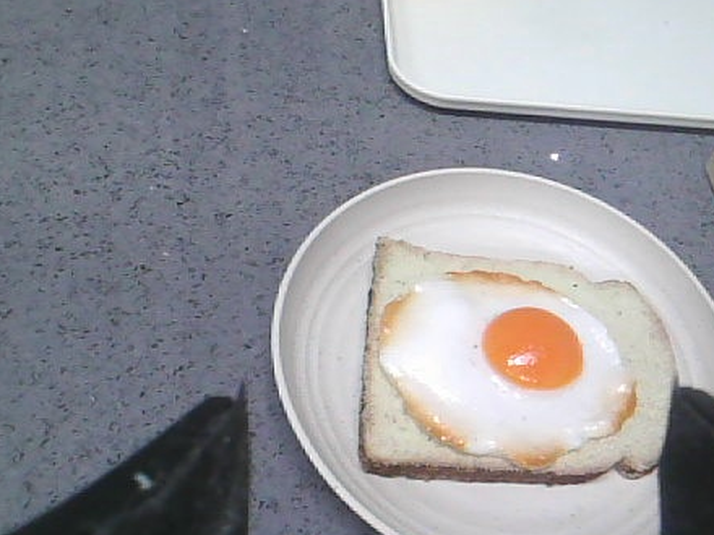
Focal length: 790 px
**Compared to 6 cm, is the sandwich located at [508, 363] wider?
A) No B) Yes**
B) Yes

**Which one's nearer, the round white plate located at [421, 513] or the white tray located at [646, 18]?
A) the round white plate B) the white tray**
A) the round white plate

